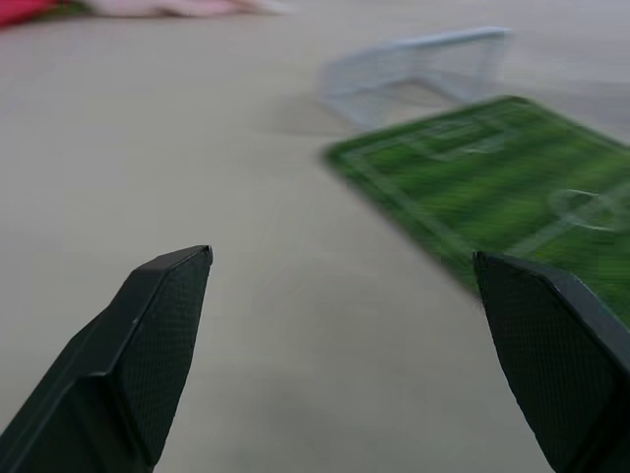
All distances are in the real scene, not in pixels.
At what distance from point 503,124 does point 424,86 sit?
3.14 inches

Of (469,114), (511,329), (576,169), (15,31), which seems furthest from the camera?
(15,31)

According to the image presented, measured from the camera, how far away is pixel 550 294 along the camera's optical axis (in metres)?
0.07

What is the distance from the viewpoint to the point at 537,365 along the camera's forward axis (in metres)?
0.07

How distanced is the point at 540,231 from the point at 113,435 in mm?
192

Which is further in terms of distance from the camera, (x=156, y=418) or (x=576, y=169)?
(x=576, y=169)

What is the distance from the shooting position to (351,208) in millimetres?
195

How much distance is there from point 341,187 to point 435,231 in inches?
2.17

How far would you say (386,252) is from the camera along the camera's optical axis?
0.17 m

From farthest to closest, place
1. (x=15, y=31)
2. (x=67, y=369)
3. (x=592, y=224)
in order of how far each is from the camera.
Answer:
(x=15, y=31) → (x=592, y=224) → (x=67, y=369)

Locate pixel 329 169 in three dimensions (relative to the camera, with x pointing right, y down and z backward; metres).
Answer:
(0.008, -0.038, -0.221)

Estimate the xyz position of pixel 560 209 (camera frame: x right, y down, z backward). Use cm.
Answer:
(12.8, -1.5, -20.1)

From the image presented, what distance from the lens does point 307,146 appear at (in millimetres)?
240

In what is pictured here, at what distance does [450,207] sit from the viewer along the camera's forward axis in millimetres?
196

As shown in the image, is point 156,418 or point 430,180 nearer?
point 156,418

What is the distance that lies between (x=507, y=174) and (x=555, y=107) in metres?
0.13

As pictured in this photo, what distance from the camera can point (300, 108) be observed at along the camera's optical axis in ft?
0.91

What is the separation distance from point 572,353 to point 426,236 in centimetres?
11.7

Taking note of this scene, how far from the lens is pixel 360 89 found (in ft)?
0.99

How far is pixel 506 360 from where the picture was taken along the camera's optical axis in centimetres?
8.4

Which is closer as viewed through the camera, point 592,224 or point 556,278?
point 556,278

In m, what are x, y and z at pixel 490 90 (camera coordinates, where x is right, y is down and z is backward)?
(0.148, -0.124, -0.324)

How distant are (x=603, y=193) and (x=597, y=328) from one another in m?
0.20
